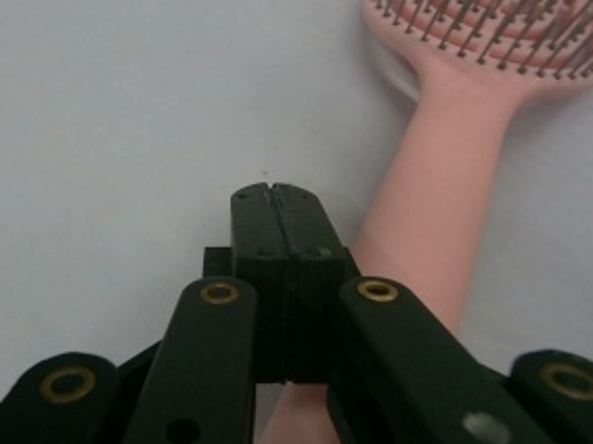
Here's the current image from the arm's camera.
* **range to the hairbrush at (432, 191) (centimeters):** 10.1
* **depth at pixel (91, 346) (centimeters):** 10.6
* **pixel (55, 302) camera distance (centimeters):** 10.9
